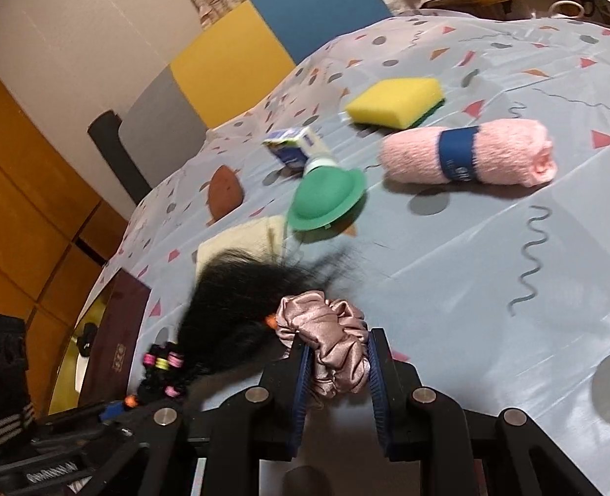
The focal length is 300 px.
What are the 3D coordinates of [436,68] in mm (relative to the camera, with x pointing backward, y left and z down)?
(-335, -173, -250)

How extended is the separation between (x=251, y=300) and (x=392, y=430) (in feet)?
0.331

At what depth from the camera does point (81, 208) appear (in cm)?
127.4

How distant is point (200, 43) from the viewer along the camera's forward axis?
853mm

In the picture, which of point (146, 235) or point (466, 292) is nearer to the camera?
point (466, 292)

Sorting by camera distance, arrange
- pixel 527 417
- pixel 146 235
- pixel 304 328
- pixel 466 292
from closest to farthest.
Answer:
pixel 527 417 < pixel 304 328 < pixel 466 292 < pixel 146 235

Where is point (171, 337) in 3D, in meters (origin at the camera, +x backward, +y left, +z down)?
(-0.276, 0.137, 0.088)

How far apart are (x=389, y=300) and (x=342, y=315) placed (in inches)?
2.21

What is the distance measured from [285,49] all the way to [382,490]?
1.059m

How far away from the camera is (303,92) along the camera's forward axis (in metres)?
0.618

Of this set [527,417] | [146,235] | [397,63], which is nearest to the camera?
[527,417]

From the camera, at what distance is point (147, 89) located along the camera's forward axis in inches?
37.64

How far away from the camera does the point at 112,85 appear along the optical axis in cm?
106.8

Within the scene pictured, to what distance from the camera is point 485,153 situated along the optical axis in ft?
0.495

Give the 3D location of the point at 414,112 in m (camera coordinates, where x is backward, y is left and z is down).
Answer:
(-0.261, -0.103, -0.133)

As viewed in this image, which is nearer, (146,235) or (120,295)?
(120,295)

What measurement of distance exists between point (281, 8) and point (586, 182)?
3.363 feet

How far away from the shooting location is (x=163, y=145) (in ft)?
3.430

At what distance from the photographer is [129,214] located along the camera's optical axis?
1.538m

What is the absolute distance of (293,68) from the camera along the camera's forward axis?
0.869 m

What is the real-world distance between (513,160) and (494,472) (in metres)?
0.156

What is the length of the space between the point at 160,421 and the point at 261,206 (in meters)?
0.294

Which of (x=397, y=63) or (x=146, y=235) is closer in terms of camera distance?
(x=397, y=63)
